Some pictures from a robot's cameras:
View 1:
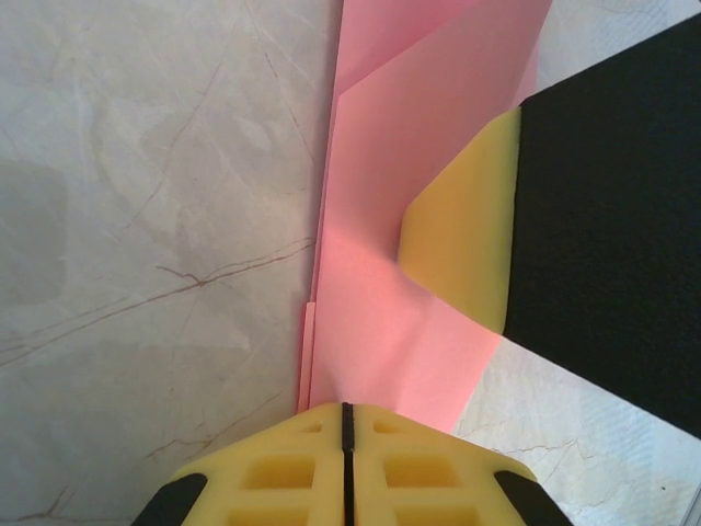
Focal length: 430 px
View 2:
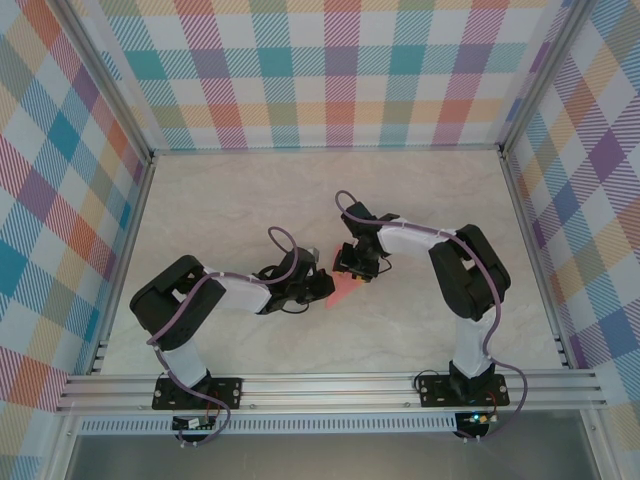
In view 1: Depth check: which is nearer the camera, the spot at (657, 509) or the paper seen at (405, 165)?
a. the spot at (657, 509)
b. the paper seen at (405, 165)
b
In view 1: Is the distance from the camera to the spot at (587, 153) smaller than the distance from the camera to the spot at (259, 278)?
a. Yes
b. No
a
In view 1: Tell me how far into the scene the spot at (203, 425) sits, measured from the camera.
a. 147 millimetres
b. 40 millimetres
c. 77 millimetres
c
